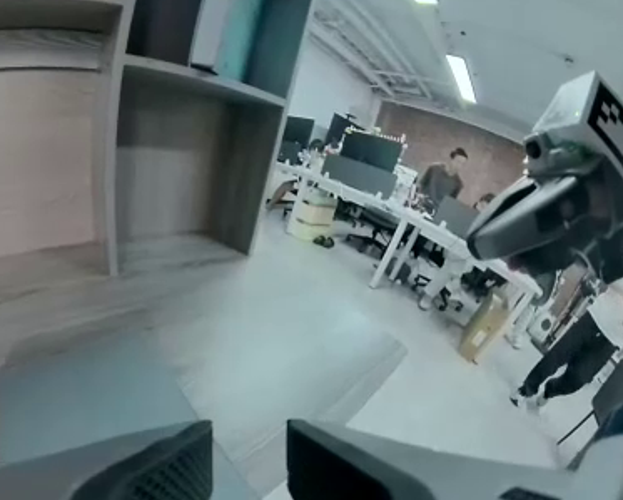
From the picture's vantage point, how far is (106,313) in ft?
0.705

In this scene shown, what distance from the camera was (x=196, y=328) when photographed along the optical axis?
0.827 ft

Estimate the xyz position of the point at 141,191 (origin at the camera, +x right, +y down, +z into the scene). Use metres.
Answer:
(-0.291, -0.116, 0.380)

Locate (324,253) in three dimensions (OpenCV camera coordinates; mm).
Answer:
(153, 36, 2918)

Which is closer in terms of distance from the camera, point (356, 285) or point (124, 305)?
point (124, 305)

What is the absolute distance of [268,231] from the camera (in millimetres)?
2958

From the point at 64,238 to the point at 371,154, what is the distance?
8.287ft

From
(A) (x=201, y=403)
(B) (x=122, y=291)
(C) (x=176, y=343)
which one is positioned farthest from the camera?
(B) (x=122, y=291)

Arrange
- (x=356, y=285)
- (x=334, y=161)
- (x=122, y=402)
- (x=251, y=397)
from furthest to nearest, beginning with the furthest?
(x=334, y=161) → (x=356, y=285) → (x=251, y=397) → (x=122, y=402)

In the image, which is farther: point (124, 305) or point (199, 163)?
point (199, 163)

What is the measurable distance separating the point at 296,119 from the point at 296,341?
3.276 m

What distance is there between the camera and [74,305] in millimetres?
203

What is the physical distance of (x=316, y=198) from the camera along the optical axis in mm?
2931

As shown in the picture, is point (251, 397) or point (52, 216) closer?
point (251, 397)

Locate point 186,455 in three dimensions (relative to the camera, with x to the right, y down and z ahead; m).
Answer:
(-0.045, 0.079, 0.068)

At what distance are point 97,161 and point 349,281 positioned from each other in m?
2.289

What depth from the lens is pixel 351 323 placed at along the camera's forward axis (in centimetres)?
38.4

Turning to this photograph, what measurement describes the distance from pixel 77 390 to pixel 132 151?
371 mm

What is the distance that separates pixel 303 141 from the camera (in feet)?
10.235

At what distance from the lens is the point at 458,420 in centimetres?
121.8

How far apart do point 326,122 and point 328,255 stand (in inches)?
103.46

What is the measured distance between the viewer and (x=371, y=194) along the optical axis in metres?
2.438

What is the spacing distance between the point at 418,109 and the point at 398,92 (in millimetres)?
542
